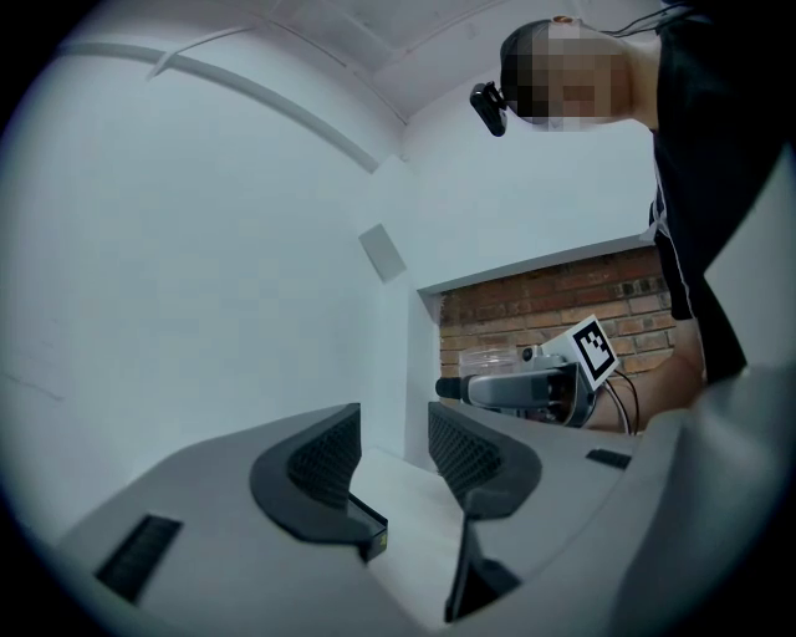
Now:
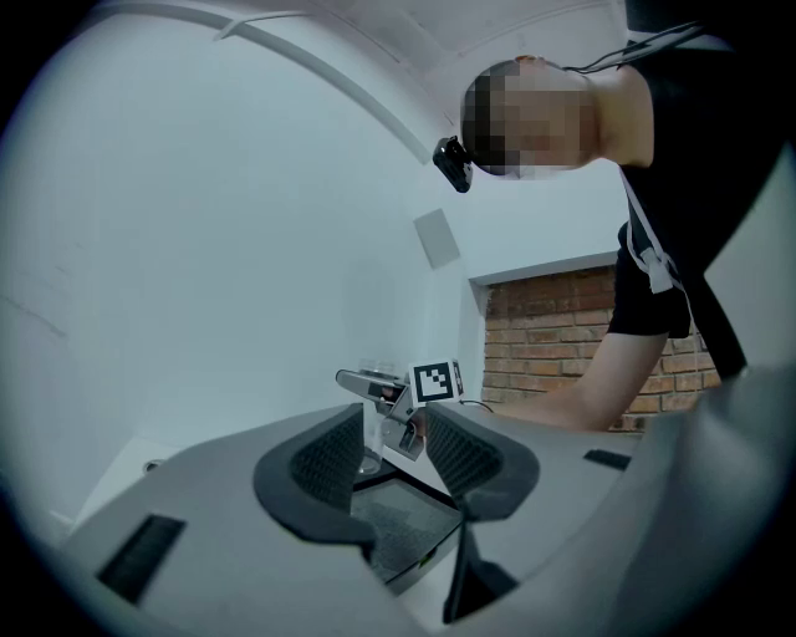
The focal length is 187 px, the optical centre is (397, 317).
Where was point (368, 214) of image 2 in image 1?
[308, 241]
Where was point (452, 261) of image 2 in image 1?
[399, 274]
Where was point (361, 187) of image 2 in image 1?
[299, 213]
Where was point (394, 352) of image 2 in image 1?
[348, 371]
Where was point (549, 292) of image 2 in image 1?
[499, 296]
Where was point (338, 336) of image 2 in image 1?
[289, 365]
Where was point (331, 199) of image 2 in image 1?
[268, 234]
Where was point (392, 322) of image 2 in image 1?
[342, 343]
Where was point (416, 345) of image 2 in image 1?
[370, 360]
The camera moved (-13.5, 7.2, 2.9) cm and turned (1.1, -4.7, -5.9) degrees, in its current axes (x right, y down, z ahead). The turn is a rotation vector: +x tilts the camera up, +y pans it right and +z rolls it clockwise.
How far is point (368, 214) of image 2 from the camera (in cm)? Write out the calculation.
In image 1: (308, 241)
Lens distortion: too large to triangulate
Estimated depth ≈ 60.3 cm
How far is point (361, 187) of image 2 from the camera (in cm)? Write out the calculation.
In image 1: (299, 213)
Lens distortion: too large to triangulate
Estimated depth ≈ 58.6 cm
